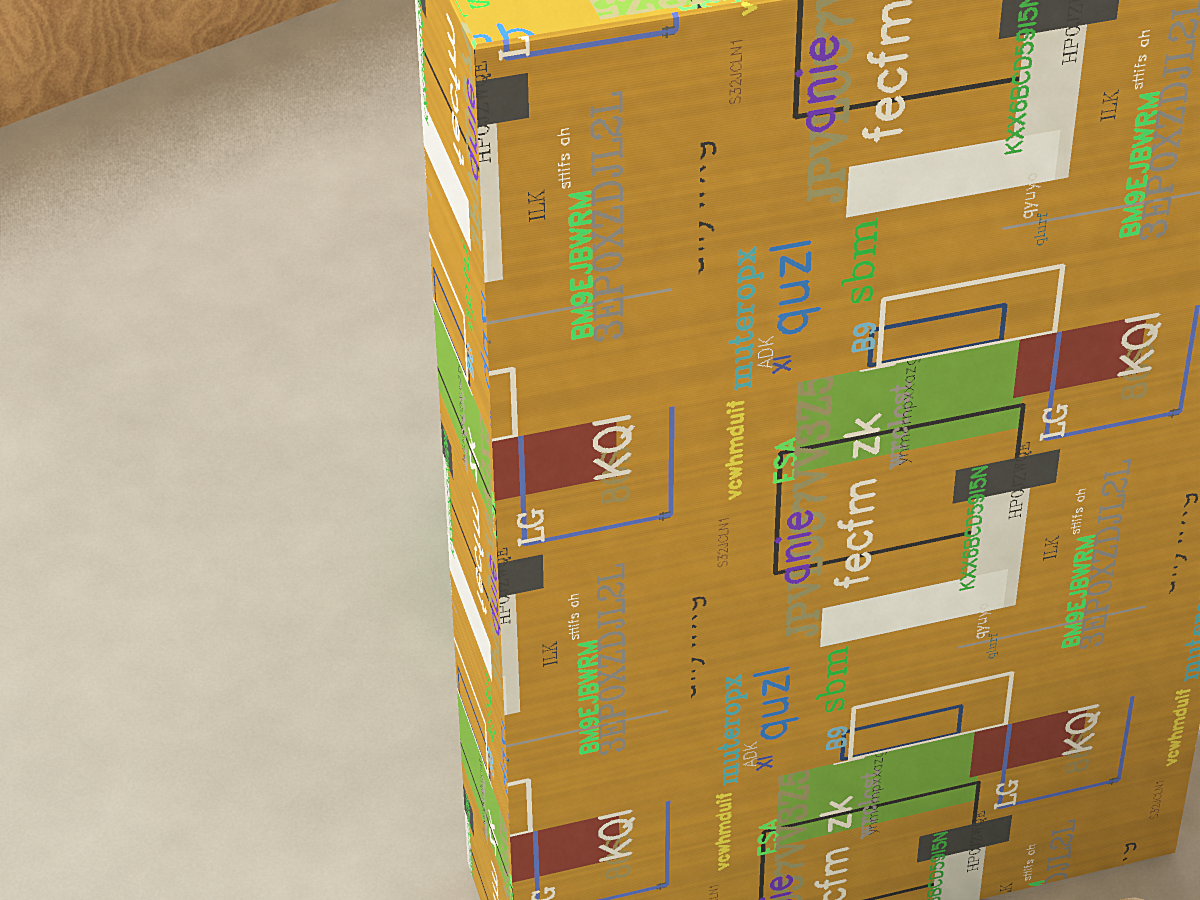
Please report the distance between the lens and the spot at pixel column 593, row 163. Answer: Roughly 570 mm.
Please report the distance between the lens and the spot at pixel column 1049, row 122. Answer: Roughly 598 mm.
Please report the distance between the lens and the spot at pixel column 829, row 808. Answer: Roughly 725 mm.
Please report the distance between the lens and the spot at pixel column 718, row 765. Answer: Roughly 701 mm.
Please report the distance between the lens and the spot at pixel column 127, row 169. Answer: Roughly 1065 mm.
